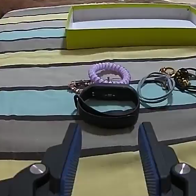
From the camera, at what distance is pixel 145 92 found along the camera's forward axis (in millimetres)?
239

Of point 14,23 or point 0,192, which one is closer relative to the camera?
point 0,192

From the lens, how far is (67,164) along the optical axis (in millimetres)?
87

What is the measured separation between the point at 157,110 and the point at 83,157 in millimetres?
94

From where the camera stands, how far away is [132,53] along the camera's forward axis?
31.1cm

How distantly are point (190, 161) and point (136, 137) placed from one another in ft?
0.17

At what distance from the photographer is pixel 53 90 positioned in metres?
0.25

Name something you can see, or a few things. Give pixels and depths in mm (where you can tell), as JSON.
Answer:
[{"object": "empty lime-green box", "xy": [142, 37], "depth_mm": 321}, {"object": "black wristband", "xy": [106, 104], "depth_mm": 224}, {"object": "purple coil bracelet", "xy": [109, 73]}]

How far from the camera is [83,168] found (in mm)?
162

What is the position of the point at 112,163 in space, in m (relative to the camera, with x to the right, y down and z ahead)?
(0.011, 0.053, 0.165)

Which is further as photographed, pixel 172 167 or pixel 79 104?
pixel 79 104

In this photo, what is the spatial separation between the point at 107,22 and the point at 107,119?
28.5cm

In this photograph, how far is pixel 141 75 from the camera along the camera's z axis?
0.27 m

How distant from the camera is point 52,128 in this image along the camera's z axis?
0.651 ft

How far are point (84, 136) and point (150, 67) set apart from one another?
147 mm

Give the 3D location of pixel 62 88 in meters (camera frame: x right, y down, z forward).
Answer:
(-0.042, -0.010, 0.249)

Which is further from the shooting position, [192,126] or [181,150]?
[192,126]

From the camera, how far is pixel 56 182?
7.6 centimetres
